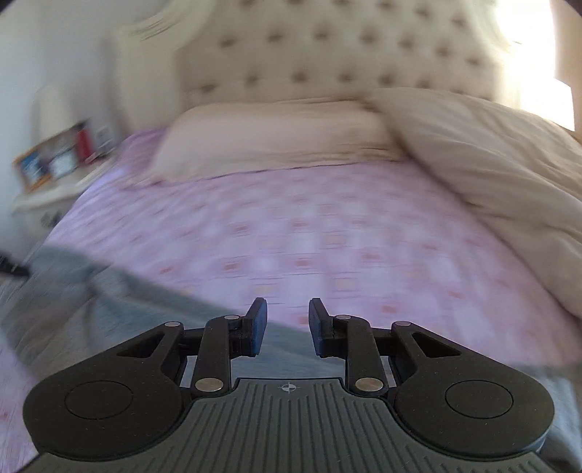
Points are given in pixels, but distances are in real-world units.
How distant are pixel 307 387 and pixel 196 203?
421 mm

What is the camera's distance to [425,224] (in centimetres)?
34.9

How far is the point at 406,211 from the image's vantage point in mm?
380

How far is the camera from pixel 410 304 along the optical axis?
9.49 inches

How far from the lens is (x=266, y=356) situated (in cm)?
20.0

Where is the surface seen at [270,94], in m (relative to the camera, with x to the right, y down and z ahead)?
(-0.051, -0.471, 0.775)

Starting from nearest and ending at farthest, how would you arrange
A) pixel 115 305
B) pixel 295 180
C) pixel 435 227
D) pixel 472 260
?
pixel 115 305 → pixel 472 260 → pixel 435 227 → pixel 295 180

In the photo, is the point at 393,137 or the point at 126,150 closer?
the point at 393,137

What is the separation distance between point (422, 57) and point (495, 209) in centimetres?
69.9

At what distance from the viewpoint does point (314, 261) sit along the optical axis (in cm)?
30.0

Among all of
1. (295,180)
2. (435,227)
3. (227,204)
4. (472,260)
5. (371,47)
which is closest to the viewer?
(472,260)

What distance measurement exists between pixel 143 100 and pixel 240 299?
2.908ft

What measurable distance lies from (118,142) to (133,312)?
98.3cm

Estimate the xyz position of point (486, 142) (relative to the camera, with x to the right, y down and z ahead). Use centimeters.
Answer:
(41.3, -20.5, 41.9)

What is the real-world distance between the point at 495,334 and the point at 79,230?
0.639 metres

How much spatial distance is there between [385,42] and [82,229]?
98.3 cm

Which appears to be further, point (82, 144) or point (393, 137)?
point (82, 144)

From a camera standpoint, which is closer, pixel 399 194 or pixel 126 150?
pixel 399 194

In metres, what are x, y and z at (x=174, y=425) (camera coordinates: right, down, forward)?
(-0.023, 0.037, 0.042)

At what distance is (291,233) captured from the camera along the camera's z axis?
34.7cm

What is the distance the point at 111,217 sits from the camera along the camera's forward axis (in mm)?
426

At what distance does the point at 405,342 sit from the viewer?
7.3cm

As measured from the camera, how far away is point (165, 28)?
0.616 meters
